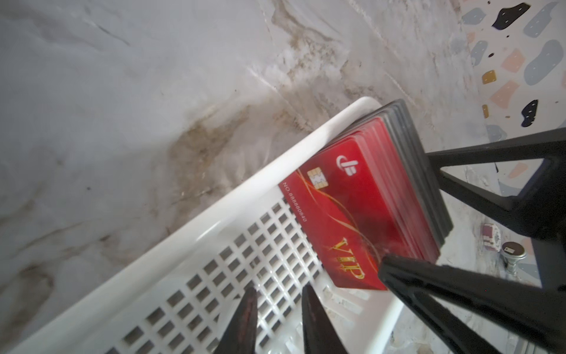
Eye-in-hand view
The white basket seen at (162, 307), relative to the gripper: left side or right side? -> left
